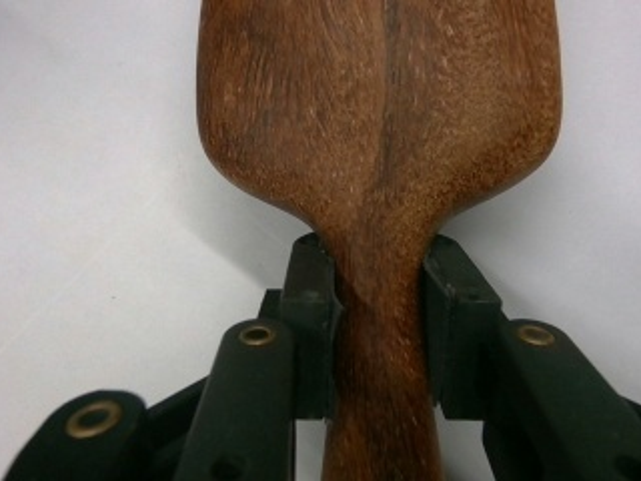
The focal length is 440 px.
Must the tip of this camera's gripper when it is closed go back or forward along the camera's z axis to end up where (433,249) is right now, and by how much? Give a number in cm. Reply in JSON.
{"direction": "back", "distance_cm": 2.9}

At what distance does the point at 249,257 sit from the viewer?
0.119m

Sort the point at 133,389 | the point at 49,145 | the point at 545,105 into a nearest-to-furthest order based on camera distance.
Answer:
the point at 545,105, the point at 133,389, the point at 49,145

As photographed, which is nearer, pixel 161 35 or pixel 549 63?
pixel 549 63

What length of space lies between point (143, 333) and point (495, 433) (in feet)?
0.291

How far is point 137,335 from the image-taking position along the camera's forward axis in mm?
116

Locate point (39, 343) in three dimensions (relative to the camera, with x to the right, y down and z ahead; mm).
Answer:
(-75, 28, 118)

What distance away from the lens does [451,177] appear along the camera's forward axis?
72 mm

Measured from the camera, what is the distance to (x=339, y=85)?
0.074m

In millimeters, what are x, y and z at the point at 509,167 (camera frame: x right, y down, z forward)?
(32, -12, 73)

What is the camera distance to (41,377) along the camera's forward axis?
115 millimetres

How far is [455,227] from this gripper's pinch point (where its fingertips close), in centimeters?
2.5

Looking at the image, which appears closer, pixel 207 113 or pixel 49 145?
pixel 207 113

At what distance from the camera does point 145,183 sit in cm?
13.1

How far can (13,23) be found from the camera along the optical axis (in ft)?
0.522

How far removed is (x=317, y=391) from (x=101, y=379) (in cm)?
7.2

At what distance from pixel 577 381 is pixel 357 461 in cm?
3.7

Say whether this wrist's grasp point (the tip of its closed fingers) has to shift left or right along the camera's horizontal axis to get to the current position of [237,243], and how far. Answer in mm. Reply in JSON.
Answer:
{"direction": "left", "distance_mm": 36}

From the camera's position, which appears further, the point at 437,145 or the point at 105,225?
the point at 105,225

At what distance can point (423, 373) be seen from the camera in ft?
0.245

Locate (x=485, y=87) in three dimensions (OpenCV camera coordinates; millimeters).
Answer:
(28, -26, 71)

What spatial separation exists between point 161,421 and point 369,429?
0.033 meters

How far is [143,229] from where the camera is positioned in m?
0.126

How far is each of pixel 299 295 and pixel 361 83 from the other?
1.46 inches

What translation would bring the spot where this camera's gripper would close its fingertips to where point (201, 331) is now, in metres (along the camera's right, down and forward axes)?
(-0.044, 0.017, 0.002)

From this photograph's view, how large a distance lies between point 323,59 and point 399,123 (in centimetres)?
1.7

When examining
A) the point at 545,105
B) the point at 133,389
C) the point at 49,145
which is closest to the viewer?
the point at 545,105
